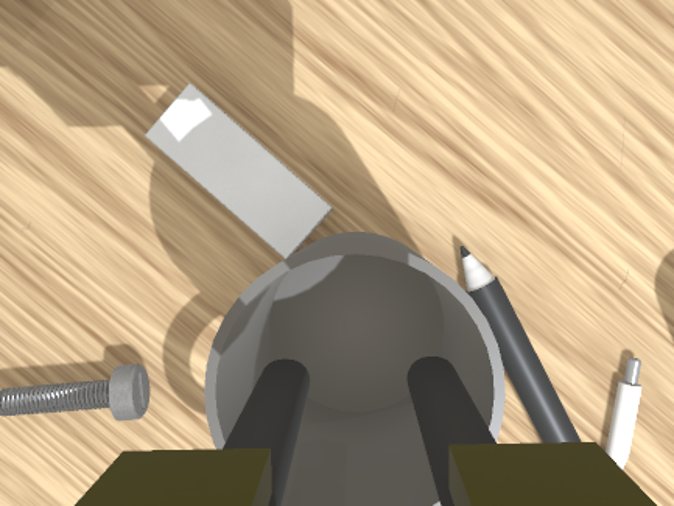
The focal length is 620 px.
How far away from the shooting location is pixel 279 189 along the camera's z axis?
0.828ft

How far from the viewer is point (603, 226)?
0.263 metres

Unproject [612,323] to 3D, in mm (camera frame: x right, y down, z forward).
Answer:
(120, 30, 265)

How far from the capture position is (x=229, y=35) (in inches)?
10.37

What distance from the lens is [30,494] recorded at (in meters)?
0.280

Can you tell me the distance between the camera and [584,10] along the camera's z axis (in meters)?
0.257

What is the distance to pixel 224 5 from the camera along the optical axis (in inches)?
10.34

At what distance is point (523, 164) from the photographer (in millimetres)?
262

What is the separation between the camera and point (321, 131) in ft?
0.868

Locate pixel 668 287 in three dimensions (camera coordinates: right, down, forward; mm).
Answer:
(144, 15, 263)
